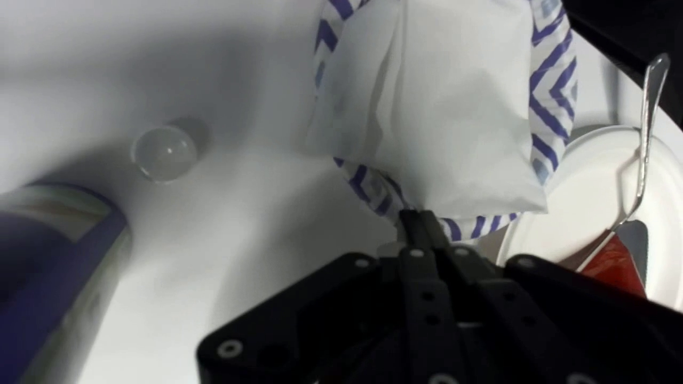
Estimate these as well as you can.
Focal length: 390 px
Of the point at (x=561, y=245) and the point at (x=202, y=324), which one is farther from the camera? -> the point at (x=561, y=245)
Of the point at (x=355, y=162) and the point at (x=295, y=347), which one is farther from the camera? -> the point at (x=355, y=162)
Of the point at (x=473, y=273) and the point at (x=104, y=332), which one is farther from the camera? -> the point at (x=104, y=332)
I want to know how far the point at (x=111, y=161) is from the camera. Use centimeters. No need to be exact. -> 16 centimetres
